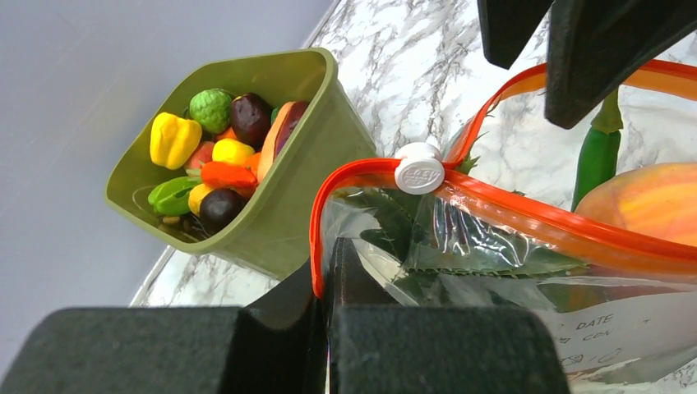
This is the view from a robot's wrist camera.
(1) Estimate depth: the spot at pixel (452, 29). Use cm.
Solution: ~58.5 cm
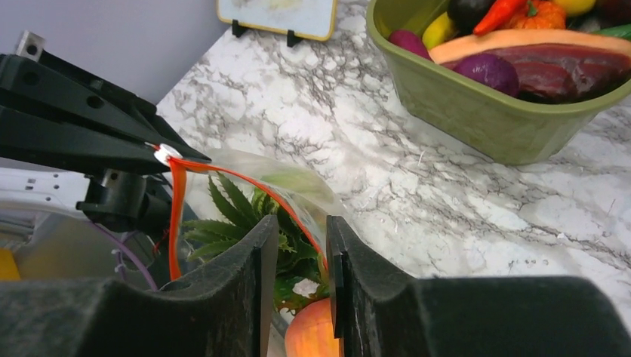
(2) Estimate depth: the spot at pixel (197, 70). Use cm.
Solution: ~71.7 cm
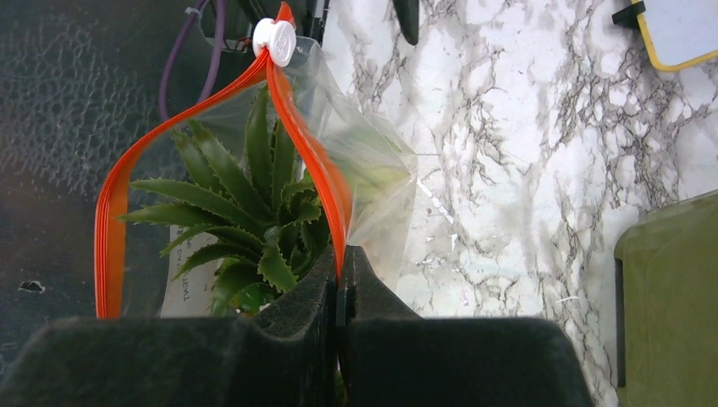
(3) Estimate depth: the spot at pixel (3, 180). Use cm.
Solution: ~40.8 cm
